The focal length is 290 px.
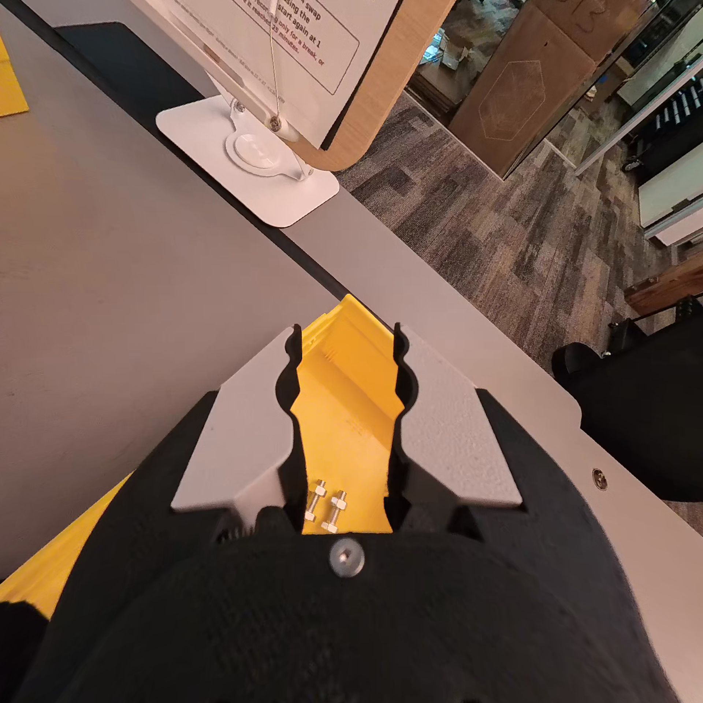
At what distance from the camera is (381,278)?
44.5 centimetres

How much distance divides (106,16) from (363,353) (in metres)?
0.620

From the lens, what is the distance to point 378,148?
1.831 meters

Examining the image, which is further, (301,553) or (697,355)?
(697,355)

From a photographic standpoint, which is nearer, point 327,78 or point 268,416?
point 268,416

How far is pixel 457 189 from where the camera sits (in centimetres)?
199.3

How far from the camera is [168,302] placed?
12.44 inches

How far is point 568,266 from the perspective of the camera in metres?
2.159

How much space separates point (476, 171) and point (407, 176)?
2.376 feet

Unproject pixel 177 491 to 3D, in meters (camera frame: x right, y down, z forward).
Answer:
(-0.038, 0.030, 0.064)

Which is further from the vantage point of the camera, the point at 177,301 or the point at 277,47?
the point at 177,301

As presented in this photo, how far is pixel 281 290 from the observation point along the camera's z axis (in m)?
0.373

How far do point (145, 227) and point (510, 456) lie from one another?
0.416 metres

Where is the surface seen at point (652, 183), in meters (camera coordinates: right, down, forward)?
(3.394, -1.899, 3.328)

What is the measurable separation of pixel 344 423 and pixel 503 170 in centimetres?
263.3

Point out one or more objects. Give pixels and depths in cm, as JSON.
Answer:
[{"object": "cardboard box", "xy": [524, 84], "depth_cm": 185.3}, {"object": "black chair", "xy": [628, 419], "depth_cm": 61.9}, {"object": "grey table", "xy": [114, 304], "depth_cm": 29.6}]

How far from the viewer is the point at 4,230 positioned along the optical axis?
283 mm

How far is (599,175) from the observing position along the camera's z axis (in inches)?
124.96
